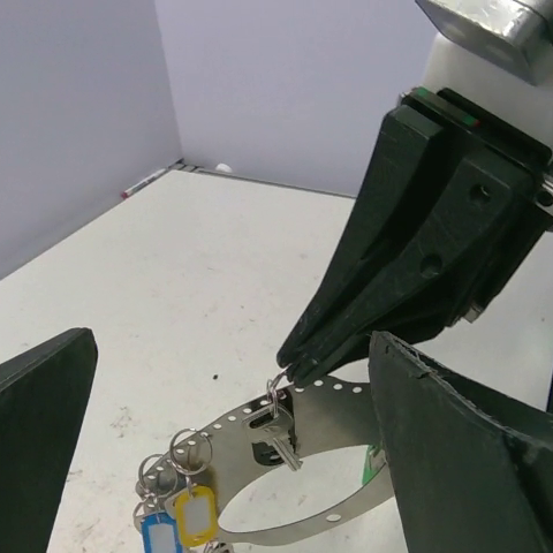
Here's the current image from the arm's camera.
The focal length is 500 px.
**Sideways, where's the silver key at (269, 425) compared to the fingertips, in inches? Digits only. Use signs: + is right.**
+0.6

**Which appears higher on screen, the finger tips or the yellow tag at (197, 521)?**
the finger tips

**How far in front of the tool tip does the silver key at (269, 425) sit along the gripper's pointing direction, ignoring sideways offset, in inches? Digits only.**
0.7

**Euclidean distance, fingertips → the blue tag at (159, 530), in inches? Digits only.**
6.4

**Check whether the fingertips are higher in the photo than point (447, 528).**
yes

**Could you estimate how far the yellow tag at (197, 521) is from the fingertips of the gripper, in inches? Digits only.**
6.1

